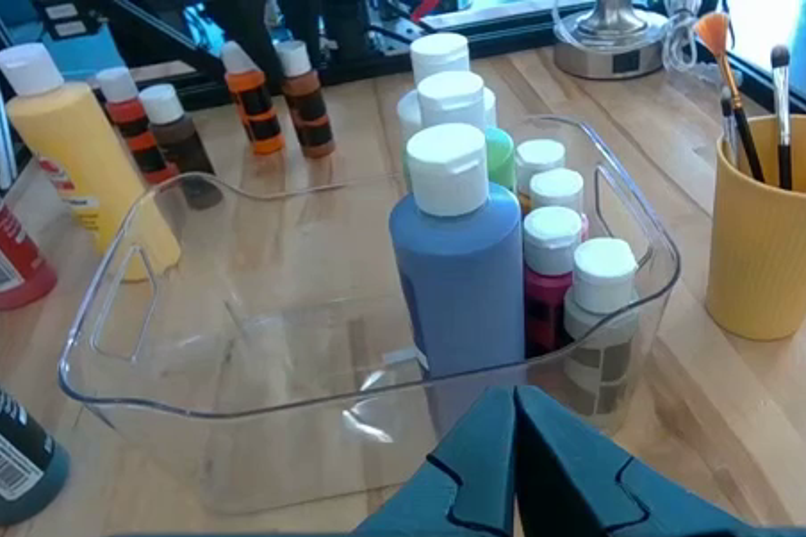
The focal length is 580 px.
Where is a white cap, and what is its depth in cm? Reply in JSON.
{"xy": [448, 145], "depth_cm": 19.5}
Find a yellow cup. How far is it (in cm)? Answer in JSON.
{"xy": [785, 231], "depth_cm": 27.7}
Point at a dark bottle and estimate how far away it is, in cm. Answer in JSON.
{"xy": [302, 81], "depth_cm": 51.6}
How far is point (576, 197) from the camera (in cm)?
28.3
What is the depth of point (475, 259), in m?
0.205
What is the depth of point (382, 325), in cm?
37.8
